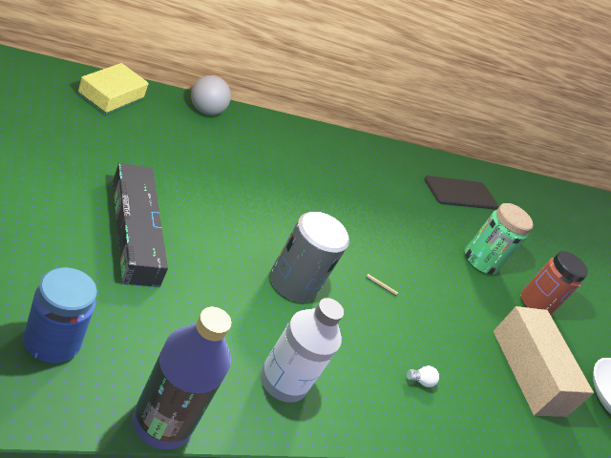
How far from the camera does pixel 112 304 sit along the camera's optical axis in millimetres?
860

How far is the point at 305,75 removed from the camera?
1301mm

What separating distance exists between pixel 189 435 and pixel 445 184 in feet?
2.586

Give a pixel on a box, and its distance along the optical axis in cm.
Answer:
[542,363], 102.0 cm

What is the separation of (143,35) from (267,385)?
2.096 ft

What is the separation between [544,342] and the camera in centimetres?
104.8

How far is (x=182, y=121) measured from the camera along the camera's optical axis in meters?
1.187

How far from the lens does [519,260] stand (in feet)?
4.274

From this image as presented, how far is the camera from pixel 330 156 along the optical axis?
1.295 meters

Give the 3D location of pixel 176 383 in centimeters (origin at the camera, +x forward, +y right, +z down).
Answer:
(68.3, -12.3, 14.6)

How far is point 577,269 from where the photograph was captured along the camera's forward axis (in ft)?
3.766

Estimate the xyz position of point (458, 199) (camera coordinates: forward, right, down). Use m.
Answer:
(1.353, 0.288, -0.055)

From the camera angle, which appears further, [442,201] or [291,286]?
[442,201]

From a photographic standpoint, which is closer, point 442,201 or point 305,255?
point 305,255

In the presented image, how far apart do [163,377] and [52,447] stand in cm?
13.3

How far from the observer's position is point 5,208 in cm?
89.9

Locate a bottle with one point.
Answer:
[183, 381]

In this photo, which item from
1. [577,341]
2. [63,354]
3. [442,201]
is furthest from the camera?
[442,201]

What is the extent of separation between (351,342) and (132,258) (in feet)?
1.035
